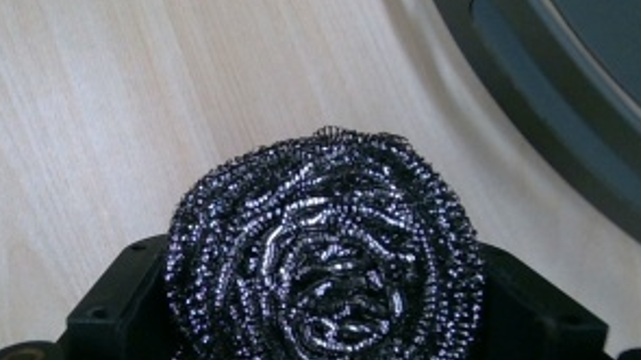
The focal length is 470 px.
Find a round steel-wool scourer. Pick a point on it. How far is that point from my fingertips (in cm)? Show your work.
Where the fingertips would meet: pixel (301, 259), depth ≈ 11.2 cm
Round steel-wool scourer: pixel (324, 261), depth ≈ 6.3 cm
Forward = object depth - fingertip depth = 6.3 - 11.2 = -4.9 cm
Right of the fingertips ≈ -0.1 cm
Down from the fingertips ≈ -0.3 cm
Distance = sqrt(forward^2 + right^2 + down^2) = sqrt((-4.9)^2 + (-0.1)^2 + (-0.3)^2) = 4.9 cm
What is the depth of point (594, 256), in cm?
15.2
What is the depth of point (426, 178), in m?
0.067
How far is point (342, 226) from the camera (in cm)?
6.3
